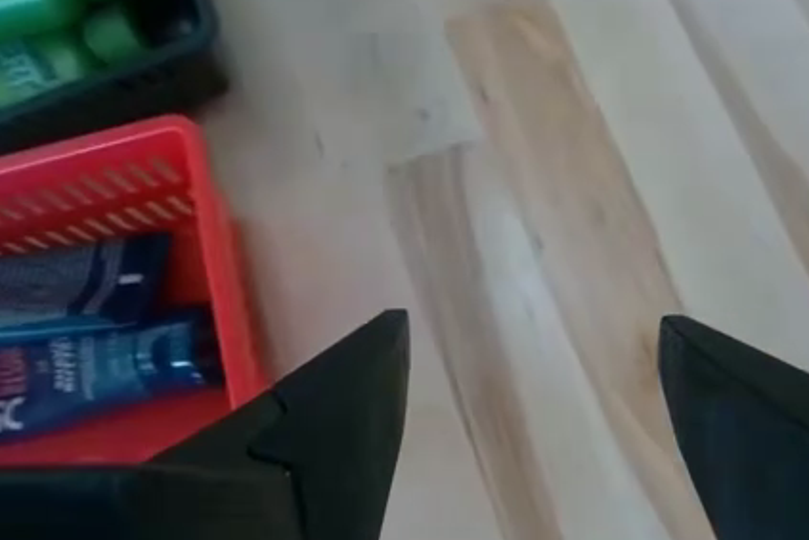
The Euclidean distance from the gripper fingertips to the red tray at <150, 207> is 16 cm.
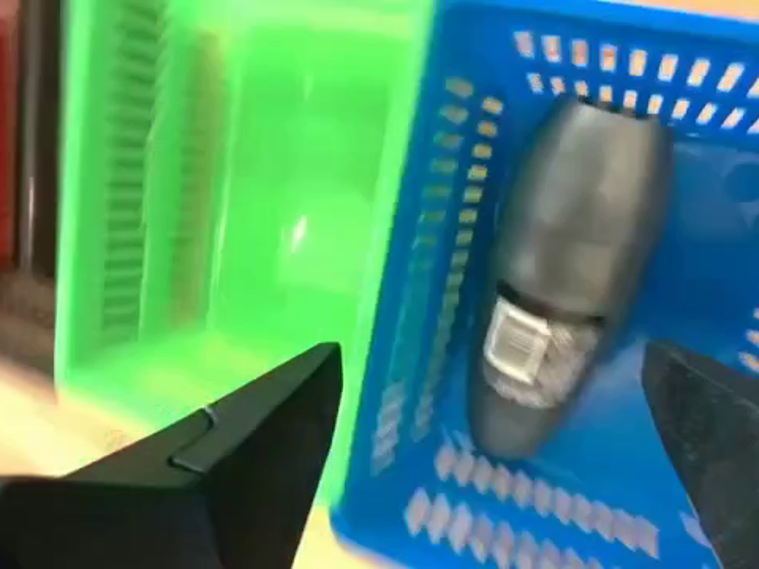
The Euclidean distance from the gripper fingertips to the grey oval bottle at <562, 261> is 5 cm.
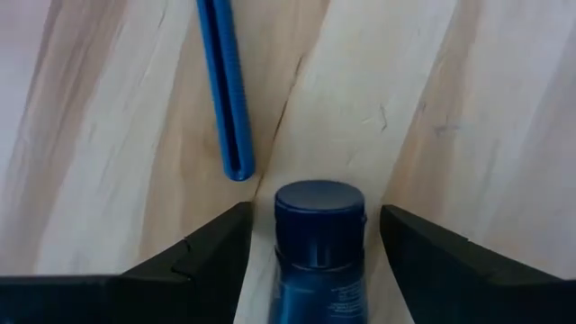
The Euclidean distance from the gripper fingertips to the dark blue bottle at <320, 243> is 2 cm.
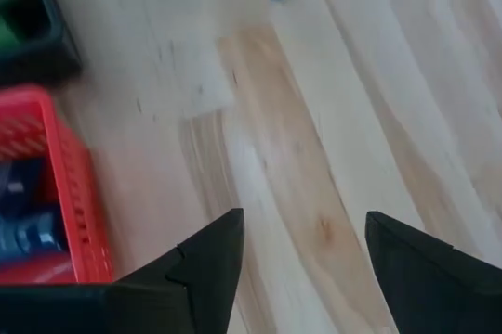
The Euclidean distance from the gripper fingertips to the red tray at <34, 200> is 16 cm.
